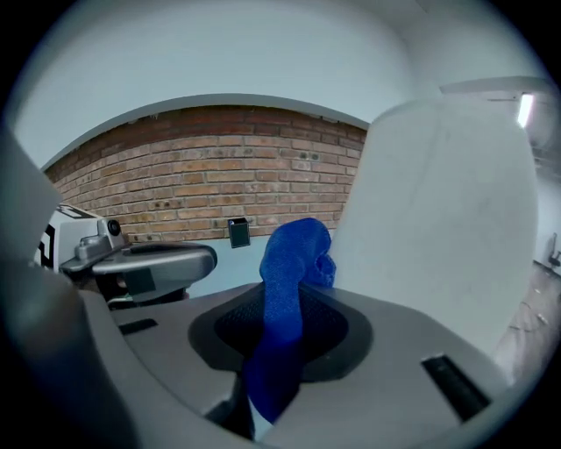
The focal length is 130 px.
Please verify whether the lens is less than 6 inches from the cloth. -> yep
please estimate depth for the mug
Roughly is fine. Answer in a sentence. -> No mug in view, so I can't say.
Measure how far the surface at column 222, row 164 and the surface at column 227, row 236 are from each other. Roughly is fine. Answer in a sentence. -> That's roughly 15 inches.
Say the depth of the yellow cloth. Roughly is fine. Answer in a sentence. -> I don't see the yellow cloth anywhere in the frame.
